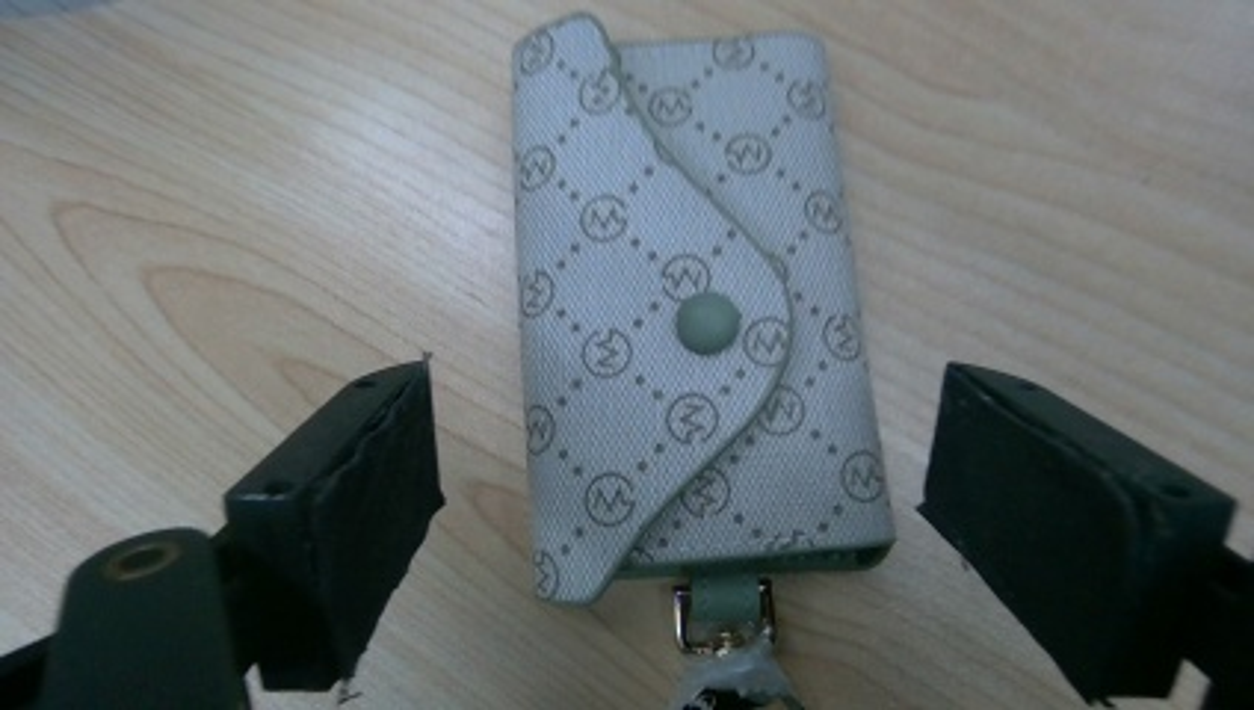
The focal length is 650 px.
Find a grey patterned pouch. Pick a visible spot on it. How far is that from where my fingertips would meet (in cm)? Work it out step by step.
Where the fingertips would meet: at (676, 392), depth ≈ 11.2 cm
Grey patterned pouch: at (702, 436), depth ≈ 10.5 cm
Ahead = object depth - fingertip depth = 10.5 - 11.2 = -0.7 cm
Right of the fingertips ≈ 0.4 cm
Down from the fingertips ≈ 0.7 cm
Distance = √(ahead² + right² + down²) = √((-0.7)² + 0.4² + 0.7²) = 1.1 cm
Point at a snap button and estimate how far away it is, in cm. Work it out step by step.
Pixel: (708, 318)
Opposite edges: (686, 301), (730, 345)
Size in pixels = √((730 - 686)² + (345 - 301)²) = 62 px
True size ≈ 1.1 cm
Depth = focal length · true size / size in pixels = 650 · 1.1 / 62 = 11.5 cm
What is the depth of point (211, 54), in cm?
15.2
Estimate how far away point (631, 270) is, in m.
0.113
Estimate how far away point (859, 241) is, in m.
0.136
